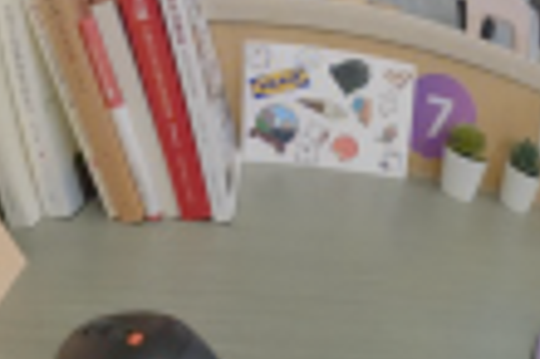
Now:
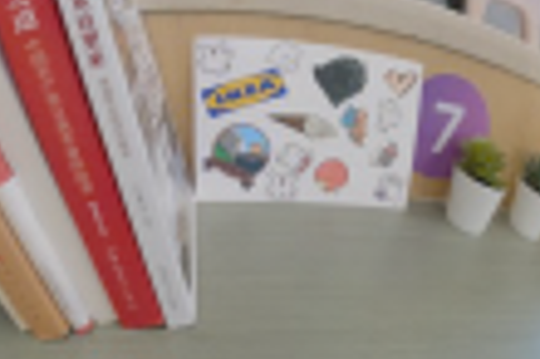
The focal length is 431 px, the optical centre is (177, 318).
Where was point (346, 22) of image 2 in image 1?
[354, 33]
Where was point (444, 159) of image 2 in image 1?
[437, 142]
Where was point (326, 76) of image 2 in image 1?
[339, 73]
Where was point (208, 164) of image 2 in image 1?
[252, 133]
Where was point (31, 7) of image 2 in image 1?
[145, 7]
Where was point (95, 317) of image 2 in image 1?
[164, 209]
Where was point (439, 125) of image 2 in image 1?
[432, 114]
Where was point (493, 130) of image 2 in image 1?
[479, 119]
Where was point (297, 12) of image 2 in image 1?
[317, 26]
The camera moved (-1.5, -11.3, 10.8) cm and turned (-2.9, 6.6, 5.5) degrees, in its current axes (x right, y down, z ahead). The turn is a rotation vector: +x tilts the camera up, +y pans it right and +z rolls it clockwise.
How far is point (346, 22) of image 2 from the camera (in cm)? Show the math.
In image 1: (354, 33)
Lens distortion: too large to triangulate
Depth by eye: about 27.5 cm
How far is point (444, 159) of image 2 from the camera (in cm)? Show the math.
In image 1: (437, 142)
Lens distortion: too large to triangulate
Depth by eye: about 35.7 cm
